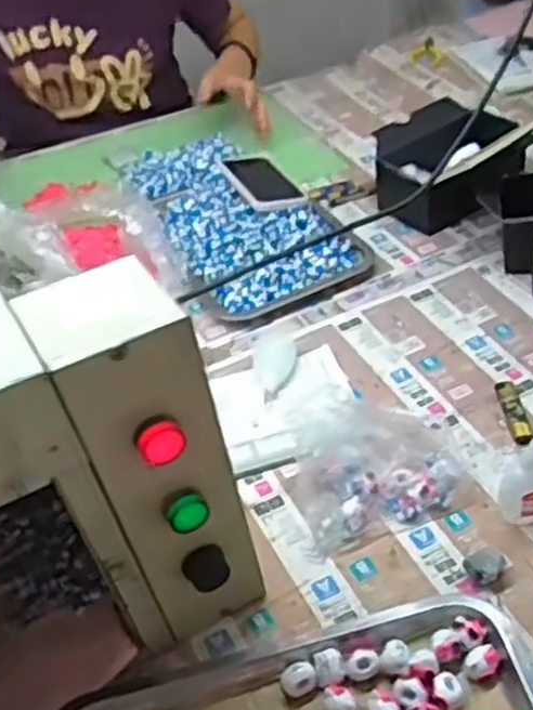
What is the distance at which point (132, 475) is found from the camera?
1.614ft

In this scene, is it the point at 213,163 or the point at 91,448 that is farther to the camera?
the point at 213,163

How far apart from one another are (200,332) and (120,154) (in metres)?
0.41

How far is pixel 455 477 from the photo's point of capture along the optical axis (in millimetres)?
658

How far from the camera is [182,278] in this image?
0.95 m

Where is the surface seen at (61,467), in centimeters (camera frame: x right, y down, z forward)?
(-11.7, 6.6, 46.1)

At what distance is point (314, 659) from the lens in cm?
54.9

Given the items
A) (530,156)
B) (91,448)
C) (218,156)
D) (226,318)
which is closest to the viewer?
(91,448)

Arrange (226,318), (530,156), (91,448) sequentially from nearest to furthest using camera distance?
1. (91,448)
2. (226,318)
3. (530,156)

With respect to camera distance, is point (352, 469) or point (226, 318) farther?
point (226, 318)

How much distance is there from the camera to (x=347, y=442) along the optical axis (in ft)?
2.26

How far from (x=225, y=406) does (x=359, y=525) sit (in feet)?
0.67

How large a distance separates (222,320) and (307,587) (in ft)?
1.22

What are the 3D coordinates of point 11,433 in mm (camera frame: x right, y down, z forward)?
(-136, 44, 436)

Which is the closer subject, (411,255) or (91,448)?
(91,448)

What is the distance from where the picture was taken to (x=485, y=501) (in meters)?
0.65

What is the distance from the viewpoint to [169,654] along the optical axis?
0.59 meters

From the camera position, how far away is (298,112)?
126.3cm

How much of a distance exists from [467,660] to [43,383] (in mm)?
347

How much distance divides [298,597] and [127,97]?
2.909ft

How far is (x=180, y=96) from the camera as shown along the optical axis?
140.1 cm

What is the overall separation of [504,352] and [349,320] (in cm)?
18.0

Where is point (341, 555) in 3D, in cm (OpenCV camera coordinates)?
(6.4, 17.2, 64.8)
